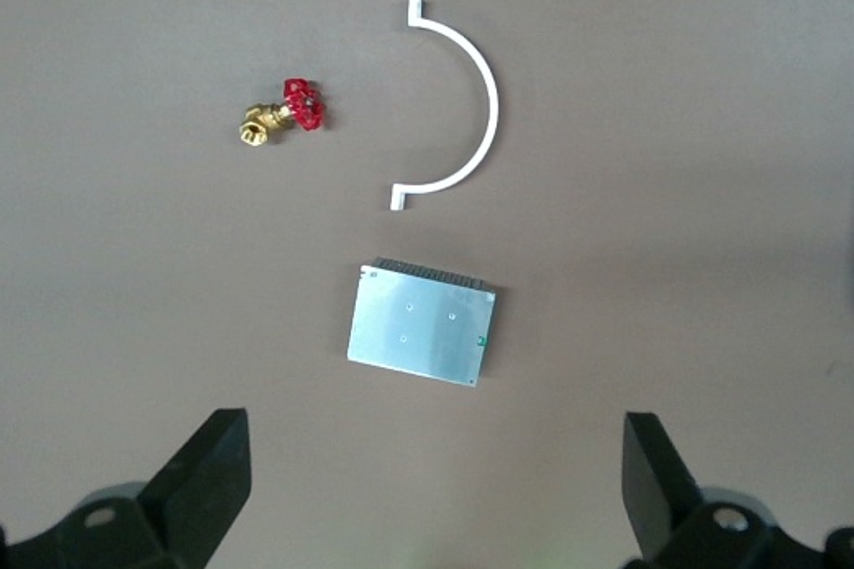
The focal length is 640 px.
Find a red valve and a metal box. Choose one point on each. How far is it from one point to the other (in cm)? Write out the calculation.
Red valve: pixel (304, 102), depth ~ 57.9 cm
Metal box: pixel (422, 318), depth ~ 61.1 cm
Gap across the image ~ 22.8 cm
Depth gap = 61.1 - 57.9 = 3.2 cm
Straight-line distance = sqrt(gap across the image**2 + depth gap**2) = sqrt(22.8**2 + 3.2**2) = 23.0 cm
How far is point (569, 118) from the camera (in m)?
0.605
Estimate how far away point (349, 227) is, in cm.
63.7
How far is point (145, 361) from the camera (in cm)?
67.3
